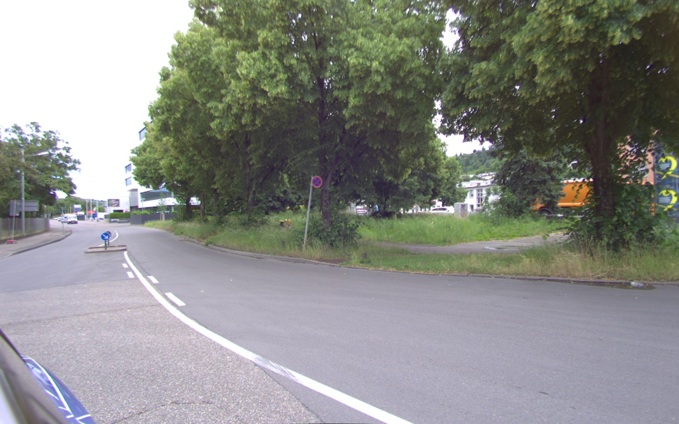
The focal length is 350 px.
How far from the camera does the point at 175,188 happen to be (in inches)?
1609

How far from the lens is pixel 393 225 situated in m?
23.1

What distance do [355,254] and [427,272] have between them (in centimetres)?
408

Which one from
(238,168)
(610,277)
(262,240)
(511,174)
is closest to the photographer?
(610,277)

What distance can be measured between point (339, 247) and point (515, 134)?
7538mm

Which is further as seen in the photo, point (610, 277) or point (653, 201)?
point (653, 201)

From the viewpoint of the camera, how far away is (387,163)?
1621 centimetres

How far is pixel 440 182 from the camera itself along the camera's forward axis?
2988 cm

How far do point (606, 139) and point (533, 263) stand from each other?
13.5ft

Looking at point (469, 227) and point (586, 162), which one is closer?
point (586, 162)

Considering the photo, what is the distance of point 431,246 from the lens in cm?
1654

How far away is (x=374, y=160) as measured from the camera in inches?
590

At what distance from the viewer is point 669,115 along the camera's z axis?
998cm

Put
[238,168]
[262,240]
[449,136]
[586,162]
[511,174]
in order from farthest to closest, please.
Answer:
1. [511,174]
2. [238,168]
3. [262,240]
4. [449,136]
5. [586,162]

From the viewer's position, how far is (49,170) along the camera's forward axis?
47742mm

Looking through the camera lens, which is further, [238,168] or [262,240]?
[238,168]

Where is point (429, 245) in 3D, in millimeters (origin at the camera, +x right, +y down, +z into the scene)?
(4609, 1604, 17001)

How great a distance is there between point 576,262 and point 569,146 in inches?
131

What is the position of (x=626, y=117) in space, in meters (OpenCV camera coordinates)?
(7.37, -2.29, 8.89)

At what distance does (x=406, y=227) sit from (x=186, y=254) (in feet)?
42.2

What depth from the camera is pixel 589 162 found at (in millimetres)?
10521

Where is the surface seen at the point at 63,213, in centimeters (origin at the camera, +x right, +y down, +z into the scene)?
(-3228, 30, 4200)

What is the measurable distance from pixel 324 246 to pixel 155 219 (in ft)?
189
